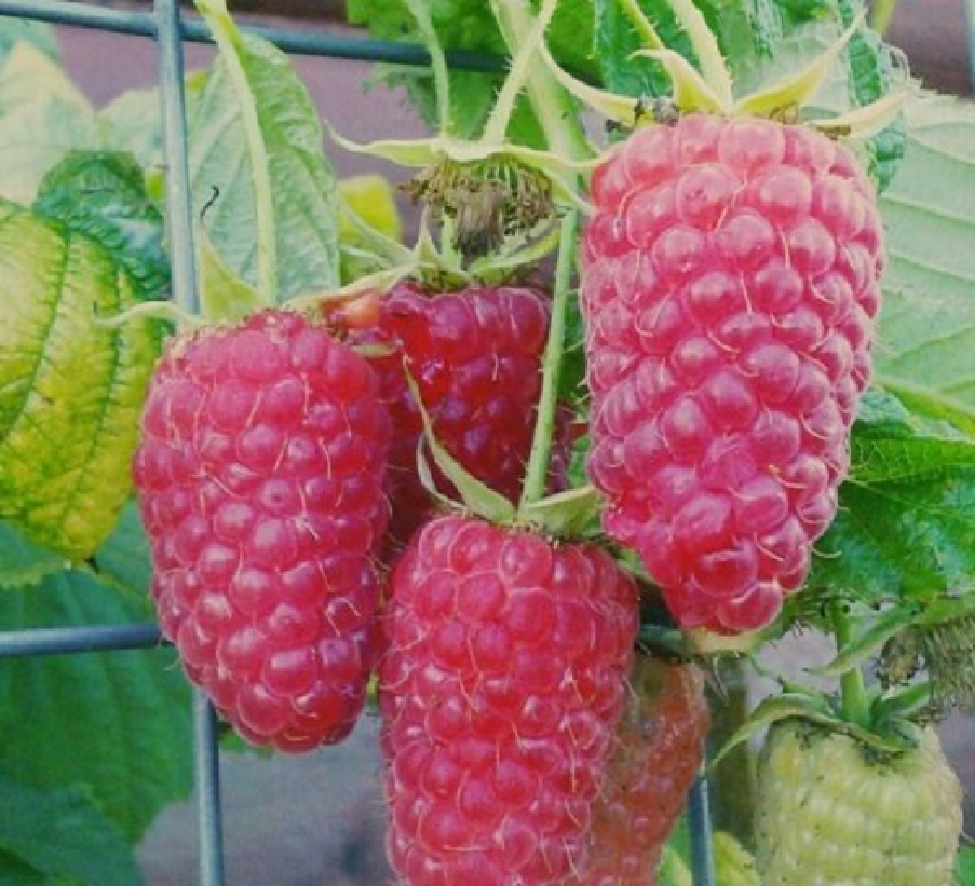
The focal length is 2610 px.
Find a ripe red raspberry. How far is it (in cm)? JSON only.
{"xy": [725, 353], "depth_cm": 17.4}
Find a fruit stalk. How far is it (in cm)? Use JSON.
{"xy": [553, 366], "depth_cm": 19.0}
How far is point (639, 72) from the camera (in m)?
0.201
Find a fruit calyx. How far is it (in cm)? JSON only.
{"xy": [827, 720], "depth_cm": 22.5}
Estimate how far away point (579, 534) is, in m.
0.190
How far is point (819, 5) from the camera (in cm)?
21.3
